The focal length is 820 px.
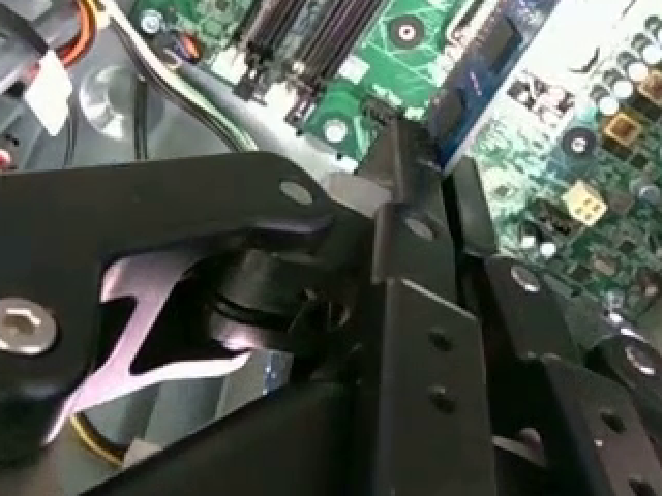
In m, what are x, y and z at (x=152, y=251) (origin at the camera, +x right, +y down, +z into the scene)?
(-0.020, 0.000, 0.092)

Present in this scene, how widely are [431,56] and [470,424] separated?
21.4 centimetres

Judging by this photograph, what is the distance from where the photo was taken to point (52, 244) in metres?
0.084

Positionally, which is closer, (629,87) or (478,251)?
(478,251)

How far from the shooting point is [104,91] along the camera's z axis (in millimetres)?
298

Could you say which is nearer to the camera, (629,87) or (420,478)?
(420,478)

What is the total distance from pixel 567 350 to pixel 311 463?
48 millimetres

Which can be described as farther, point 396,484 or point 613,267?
point 613,267

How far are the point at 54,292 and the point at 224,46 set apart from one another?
212mm

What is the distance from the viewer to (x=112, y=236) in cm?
9.0

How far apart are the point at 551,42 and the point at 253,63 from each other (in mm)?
99

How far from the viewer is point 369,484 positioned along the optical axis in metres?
0.070

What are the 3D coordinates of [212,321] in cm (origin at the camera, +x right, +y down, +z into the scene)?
(-1.6, 1.0, 10.9)

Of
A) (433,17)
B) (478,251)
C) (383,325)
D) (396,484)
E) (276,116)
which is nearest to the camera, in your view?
(396,484)

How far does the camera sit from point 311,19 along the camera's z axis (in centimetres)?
26.8

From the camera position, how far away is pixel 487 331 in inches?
4.48

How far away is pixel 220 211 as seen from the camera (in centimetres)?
10.2

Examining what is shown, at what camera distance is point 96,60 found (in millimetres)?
292

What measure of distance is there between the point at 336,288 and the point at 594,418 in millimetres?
39

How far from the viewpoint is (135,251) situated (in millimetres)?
90

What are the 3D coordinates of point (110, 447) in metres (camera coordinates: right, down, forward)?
(-0.071, 0.065, 0.269)

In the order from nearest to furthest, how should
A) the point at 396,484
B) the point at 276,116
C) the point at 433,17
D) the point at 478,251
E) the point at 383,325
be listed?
1. the point at 396,484
2. the point at 383,325
3. the point at 478,251
4. the point at 433,17
5. the point at 276,116
